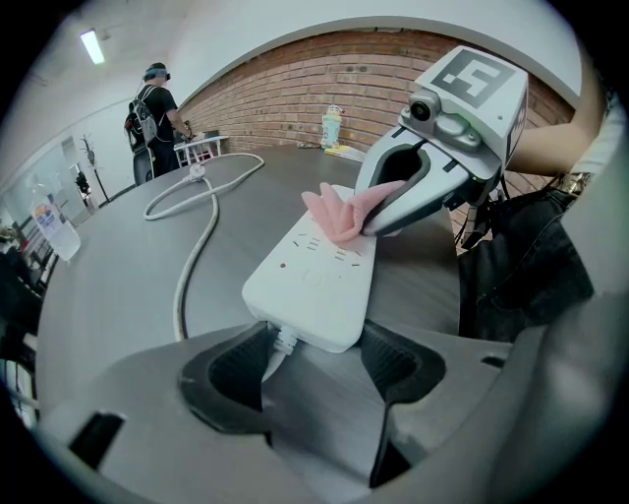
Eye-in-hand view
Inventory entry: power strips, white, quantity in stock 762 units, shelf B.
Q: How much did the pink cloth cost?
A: The photo can't show what the pink cloth cost, so I can't tell.
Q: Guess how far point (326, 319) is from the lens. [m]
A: 0.086 metres
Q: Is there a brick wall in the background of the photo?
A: Yes, there is a brick wall in the background.
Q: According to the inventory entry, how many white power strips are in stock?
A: The entry lists 762 units in stock.
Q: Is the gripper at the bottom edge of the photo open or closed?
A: It is open.
